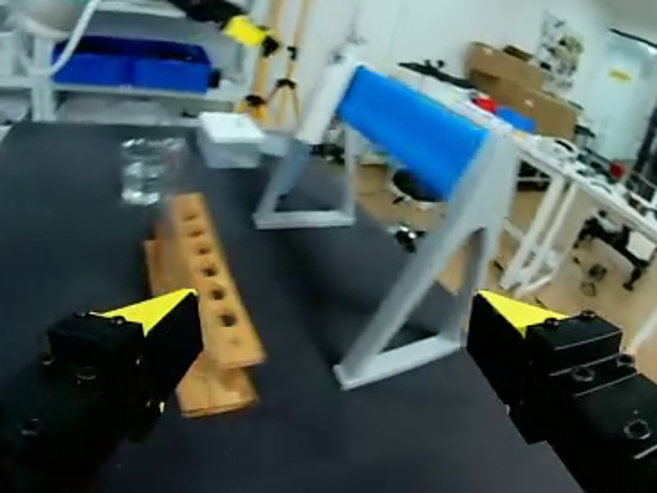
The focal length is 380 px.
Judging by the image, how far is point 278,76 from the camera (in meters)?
2.356

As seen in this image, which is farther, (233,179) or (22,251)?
(233,179)

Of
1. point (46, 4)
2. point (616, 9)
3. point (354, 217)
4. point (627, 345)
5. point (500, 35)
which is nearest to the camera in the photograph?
point (46, 4)

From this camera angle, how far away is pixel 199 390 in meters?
0.311

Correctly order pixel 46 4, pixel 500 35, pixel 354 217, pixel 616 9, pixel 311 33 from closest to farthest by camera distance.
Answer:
1. pixel 46 4
2. pixel 354 217
3. pixel 311 33
4. pixel 500 35
5. pixel 616 9

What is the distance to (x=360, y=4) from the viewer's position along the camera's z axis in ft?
7.599

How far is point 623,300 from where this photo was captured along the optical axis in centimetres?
204.6

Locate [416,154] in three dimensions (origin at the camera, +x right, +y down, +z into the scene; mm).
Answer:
(80, -82, 334)

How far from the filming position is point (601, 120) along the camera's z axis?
438.0 centimetres

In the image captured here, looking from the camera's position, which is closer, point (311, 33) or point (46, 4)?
point (46, 4)

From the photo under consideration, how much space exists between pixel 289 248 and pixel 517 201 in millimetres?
3089

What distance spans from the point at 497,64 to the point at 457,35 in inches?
17.44

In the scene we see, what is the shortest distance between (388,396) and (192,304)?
0.321m

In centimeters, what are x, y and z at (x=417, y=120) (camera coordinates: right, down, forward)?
(8.5, -11.7, 33.7)

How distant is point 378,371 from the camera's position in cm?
38.3

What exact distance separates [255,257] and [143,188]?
0.197 m

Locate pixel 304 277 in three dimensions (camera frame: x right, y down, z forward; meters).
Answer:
(-0.032, 0.041, 0.503)

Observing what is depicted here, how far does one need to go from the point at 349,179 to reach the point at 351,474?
420mm

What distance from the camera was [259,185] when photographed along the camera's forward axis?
2.214 ft

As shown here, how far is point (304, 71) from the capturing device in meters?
2.467

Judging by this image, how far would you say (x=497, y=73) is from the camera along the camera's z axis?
9.345 feet

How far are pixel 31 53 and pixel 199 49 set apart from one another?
1039 mm

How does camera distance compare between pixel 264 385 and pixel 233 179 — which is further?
pixel 233 179
